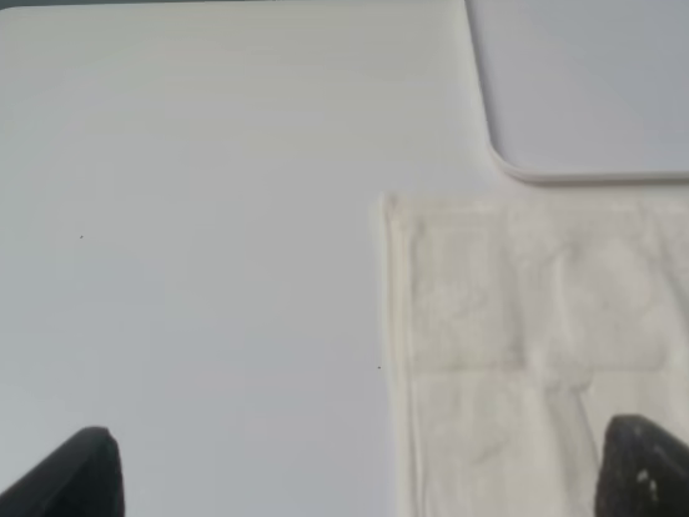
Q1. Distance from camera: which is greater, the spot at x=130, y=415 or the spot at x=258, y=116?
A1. spot at x=258, y=116

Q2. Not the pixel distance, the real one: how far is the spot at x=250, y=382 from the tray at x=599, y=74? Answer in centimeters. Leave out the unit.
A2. 37.3

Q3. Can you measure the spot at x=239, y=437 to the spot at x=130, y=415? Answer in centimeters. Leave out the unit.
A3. 6.2

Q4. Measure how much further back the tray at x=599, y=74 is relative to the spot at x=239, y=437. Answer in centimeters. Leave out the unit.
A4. 19.7

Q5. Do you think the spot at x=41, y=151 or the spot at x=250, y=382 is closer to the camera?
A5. spot at x=250, y=382

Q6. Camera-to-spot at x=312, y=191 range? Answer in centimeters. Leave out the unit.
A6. 51.9

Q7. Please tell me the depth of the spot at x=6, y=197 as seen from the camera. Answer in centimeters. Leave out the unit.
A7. 51.3

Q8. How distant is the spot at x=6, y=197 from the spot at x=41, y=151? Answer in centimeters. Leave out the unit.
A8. 4.8

